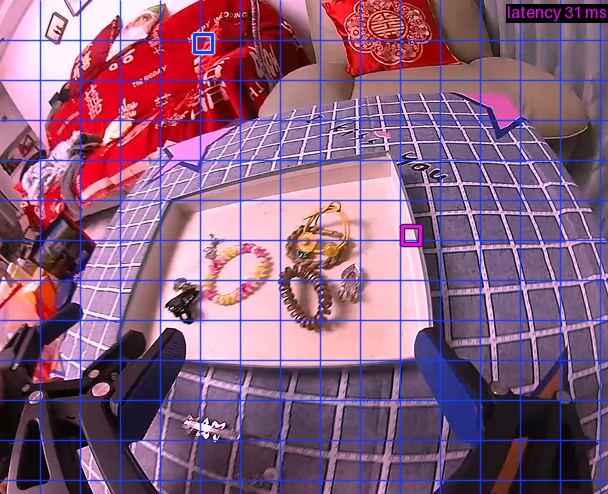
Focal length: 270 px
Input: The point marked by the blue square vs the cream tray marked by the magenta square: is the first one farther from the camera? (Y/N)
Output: Y
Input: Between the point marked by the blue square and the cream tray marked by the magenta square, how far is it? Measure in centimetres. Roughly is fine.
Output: 157 centimeters
